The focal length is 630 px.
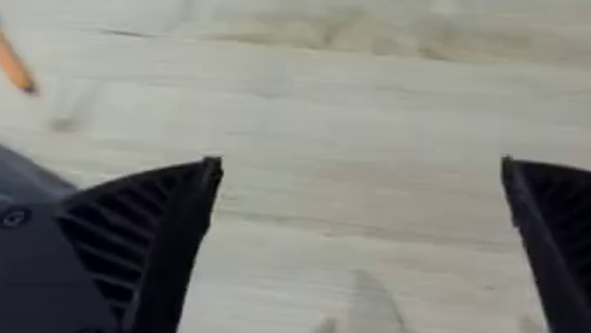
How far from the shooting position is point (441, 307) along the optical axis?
334 millimetres

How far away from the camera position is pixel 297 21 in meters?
0.454

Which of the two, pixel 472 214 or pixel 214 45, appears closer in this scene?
pixel 472 214

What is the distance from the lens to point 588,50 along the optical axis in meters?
0.410

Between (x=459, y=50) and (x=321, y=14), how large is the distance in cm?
10.5

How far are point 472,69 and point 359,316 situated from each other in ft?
0.601

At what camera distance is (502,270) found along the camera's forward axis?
34.0cm

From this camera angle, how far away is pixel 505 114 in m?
0.391

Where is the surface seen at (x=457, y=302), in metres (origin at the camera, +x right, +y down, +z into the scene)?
(0.086, 0.072, 0.334)

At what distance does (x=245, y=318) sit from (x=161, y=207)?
7.81 inches

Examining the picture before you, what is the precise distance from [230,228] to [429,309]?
12.2cm

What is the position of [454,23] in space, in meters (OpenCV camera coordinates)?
(0.113, -0.102, 0.437)

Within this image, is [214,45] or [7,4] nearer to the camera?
[214,45]

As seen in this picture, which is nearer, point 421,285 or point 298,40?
point 421,285

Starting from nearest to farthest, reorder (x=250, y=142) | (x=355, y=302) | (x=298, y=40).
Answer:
(x=355, y=302) < (x=250, y=142) < (x=298, y=40)

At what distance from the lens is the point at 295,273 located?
35.5 cm

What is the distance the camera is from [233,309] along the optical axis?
1.145 ft

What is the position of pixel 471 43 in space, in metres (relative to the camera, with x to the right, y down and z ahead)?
(0.122, -0.085, 0.425)

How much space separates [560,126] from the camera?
1.252ft

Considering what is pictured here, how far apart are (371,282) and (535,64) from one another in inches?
7.41

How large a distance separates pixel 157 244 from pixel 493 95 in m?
0.305

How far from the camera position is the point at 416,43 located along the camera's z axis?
0.430m

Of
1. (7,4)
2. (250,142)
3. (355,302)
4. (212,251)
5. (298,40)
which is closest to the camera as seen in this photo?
(355,302)
